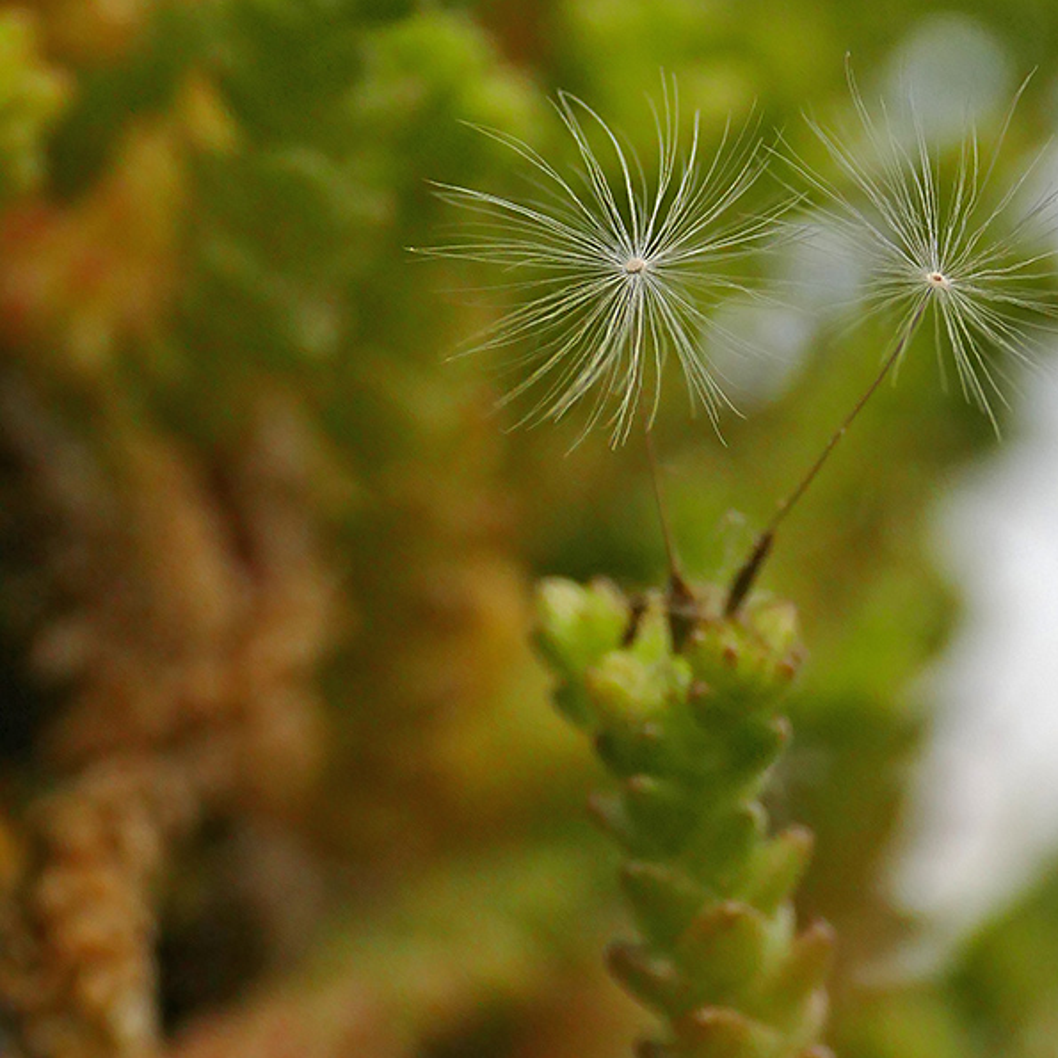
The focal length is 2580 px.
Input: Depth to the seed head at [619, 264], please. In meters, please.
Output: Roughly 0.063 m.
